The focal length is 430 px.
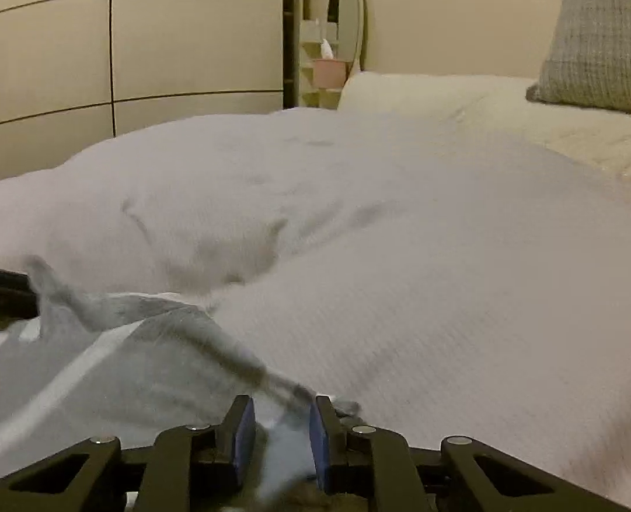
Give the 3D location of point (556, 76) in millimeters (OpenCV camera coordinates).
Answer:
(384, -297, 567)

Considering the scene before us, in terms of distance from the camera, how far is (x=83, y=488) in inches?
2.22

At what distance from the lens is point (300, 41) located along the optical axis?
1.91 metres

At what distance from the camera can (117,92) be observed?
1.89m

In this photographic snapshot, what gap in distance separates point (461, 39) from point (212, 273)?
41.48 inches

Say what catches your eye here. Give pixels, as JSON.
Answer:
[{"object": "bed", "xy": [464, 298]}, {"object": "striped grey shirt", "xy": [67, 386]}]

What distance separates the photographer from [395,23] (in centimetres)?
133.0

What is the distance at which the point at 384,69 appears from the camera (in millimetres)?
1456

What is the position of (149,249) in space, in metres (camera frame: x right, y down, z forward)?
(-0.133, -0.007, 0.330)

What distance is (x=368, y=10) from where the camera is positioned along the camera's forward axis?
1477mm

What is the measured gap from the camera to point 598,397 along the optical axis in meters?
0.10

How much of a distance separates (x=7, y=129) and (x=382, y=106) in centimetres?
188.3

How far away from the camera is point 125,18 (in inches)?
69.84

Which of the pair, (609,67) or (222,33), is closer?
(609,67)

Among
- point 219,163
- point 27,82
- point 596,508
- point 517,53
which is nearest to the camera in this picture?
point 596,508

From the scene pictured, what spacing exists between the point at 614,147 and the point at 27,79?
236.2 cm

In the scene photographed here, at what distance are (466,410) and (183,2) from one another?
2280 mm

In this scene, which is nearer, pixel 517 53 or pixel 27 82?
pixel 517 53
